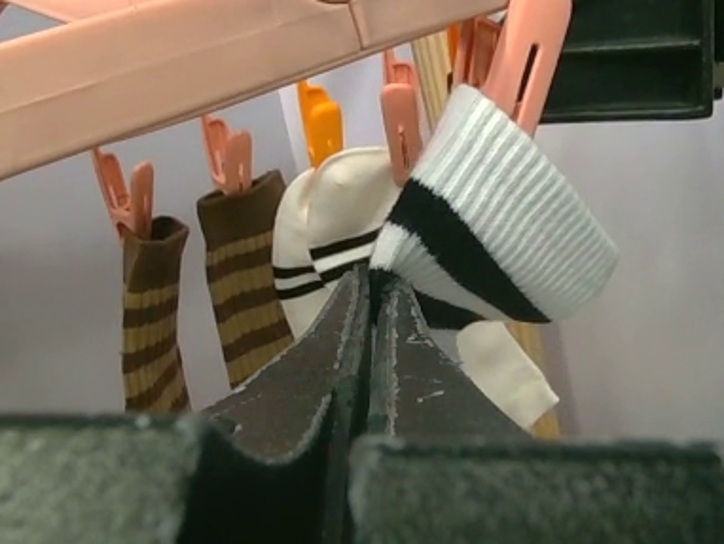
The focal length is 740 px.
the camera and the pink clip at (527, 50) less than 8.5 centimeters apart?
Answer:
no
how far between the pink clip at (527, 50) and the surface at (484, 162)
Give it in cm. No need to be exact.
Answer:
3 centimeters
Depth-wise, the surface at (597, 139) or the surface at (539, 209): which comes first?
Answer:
the surface at (539, 209)
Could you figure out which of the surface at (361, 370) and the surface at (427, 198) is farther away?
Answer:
the surface at (427, 198)
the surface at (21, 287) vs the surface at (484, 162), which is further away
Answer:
the surface at (21, 287)
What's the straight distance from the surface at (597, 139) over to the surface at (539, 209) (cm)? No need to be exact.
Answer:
43 centimeters
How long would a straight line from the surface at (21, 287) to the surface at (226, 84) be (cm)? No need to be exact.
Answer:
39 centimeters
